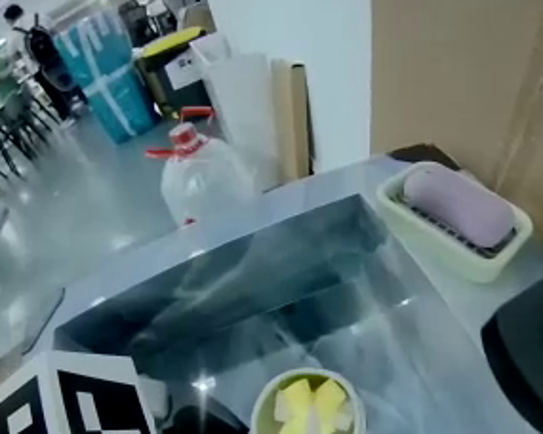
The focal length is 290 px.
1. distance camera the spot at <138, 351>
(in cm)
The estimated depth of the spot at <138, 351> from the camera is 31.3 cm.
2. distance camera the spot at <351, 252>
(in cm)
The estimated depth of the spot at <351, 252> from the camera is 32.9 cm.
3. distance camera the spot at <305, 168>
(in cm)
The estimated depth of the spot at <305, 168> from the camera is 97.3 cm.
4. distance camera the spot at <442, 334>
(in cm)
The estimated depth of the spot at <442, 334> from the camera is 18.7 cm.
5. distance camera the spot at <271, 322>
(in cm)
The estimated depth of the spot at <271, 322> from the camera is 33.5 cm.
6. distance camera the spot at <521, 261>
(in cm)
The estimated depth of the spot at <521, 261> from the camera is 18.4 cm.
